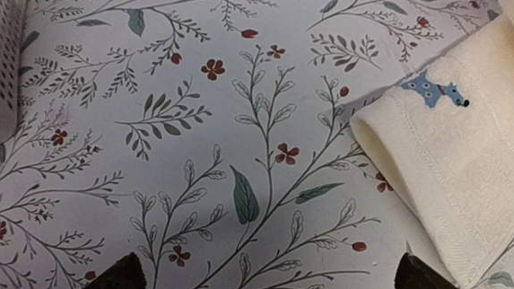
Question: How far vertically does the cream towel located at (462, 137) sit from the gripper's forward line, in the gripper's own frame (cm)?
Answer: up: 0.5

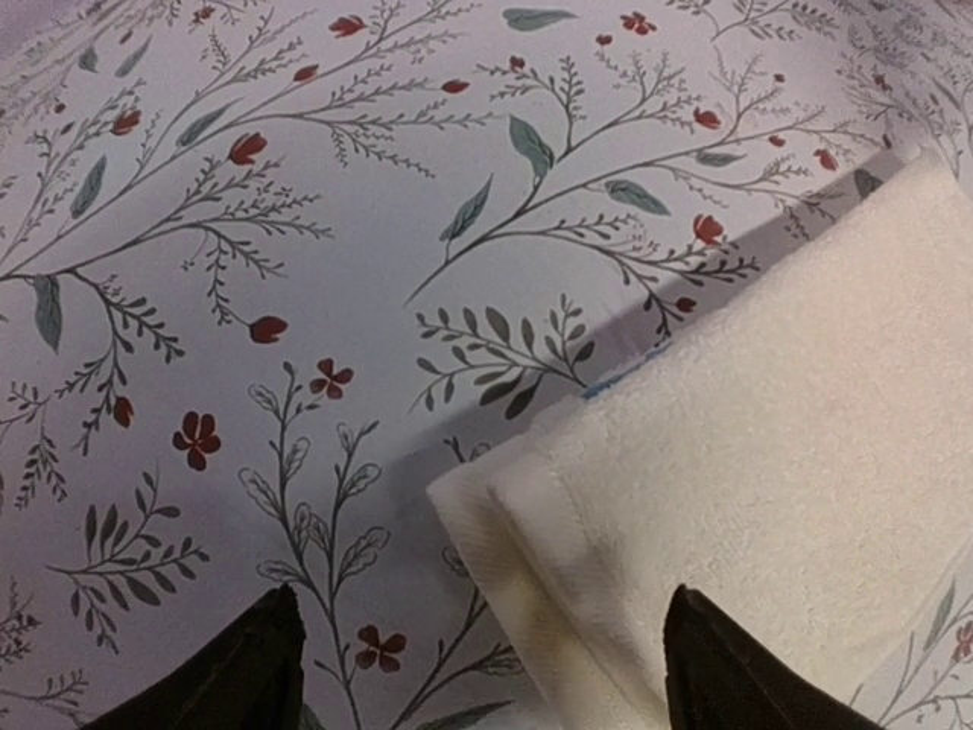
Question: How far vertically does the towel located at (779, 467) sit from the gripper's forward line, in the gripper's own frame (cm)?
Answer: up: 0.7

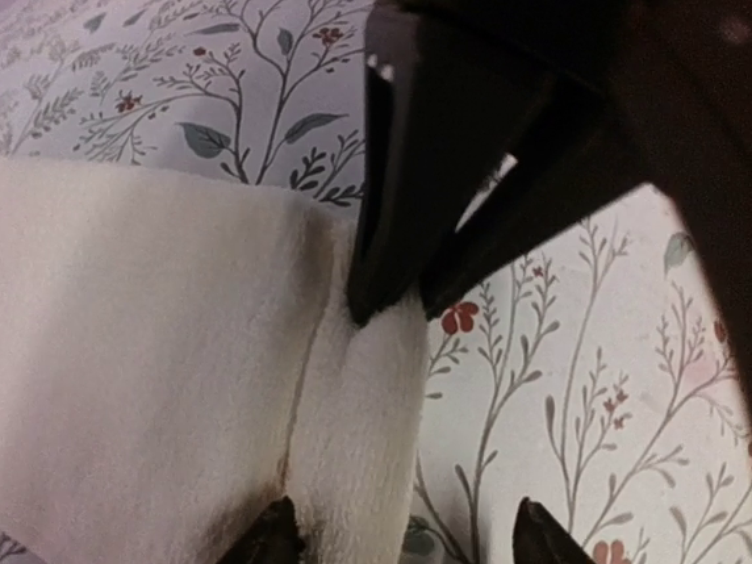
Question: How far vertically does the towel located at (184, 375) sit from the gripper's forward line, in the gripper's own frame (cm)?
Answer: up: 2.2

